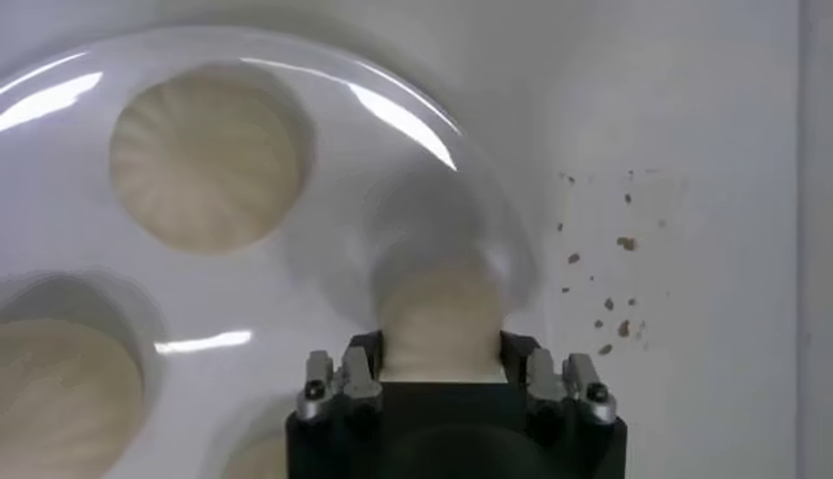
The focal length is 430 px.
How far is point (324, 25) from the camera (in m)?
0.23
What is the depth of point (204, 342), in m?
0.21
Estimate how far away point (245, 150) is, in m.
0.20
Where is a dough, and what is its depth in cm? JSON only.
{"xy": [203, 155], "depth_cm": 19.7}
